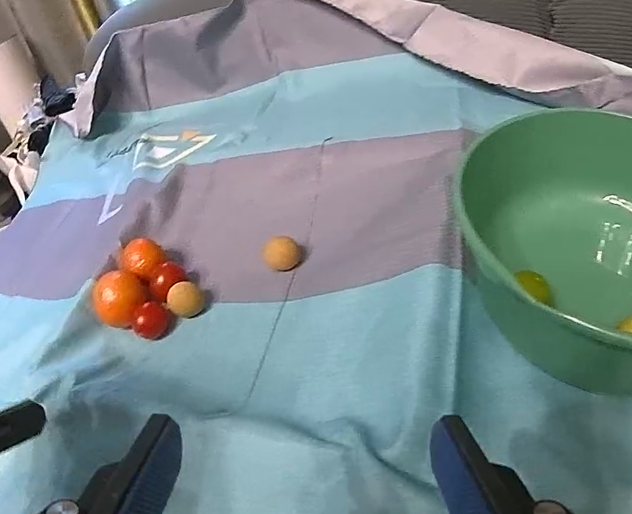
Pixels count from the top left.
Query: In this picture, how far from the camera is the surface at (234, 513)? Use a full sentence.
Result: From the lens, the surface at (234, 513) is about 19.4 cm away.
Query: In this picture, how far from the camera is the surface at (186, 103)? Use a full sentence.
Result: From the lens, the surface at (186, 103) is about 67.4 cm away.
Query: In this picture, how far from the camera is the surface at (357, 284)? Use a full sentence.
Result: From the lens, the surface at (357, 284) is about 29.4 cm away.
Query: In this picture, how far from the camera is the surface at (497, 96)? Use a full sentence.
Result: From the lens, the surface at (497, 96) is about 46.6 cm away.
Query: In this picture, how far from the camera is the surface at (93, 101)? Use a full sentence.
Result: From the lens, the surface at (93, 101) is about 63.2 cm away.
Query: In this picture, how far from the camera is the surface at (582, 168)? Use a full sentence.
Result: From the lens, the surface at (582, 168) is about 28.8 cm away.
